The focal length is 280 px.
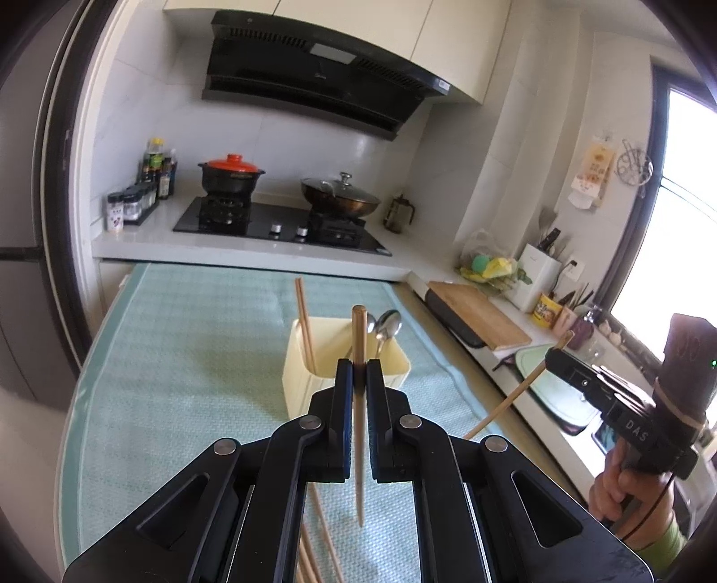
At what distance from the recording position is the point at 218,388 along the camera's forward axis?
393 mm

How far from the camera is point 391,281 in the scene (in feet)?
3.16

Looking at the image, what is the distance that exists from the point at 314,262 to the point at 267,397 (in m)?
0.47

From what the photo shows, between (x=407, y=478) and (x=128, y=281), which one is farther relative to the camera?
(x=128, y=281)

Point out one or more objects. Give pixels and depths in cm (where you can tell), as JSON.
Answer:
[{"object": "stove", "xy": [278, 224]}, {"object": "cream utensil holder", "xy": [304, 381], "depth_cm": 33.9}, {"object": "knife block", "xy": [537, 273], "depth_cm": 90.0}, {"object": "wooden chopstick", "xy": [358, 327], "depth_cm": 13.8}, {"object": "wok", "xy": [340, 197], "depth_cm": 89.5}, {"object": "teal mat", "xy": [179, 359], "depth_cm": 40.7}]

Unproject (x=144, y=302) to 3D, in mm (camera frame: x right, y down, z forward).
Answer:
(-468, 11, 482)

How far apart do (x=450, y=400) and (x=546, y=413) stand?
23.1cm

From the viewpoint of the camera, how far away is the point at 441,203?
1.14m

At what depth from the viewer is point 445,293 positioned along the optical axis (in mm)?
812

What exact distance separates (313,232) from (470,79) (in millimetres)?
908

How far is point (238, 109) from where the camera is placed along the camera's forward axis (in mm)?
902

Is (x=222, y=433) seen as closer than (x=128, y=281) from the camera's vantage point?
Yes

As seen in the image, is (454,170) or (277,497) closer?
(277,497)

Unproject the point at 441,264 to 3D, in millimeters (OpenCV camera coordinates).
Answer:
(358, -135, 1120)

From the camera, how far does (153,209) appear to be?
75.4 cm

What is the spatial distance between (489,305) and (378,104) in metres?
0.92

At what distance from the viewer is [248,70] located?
713 millimetres

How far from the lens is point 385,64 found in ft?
2.32
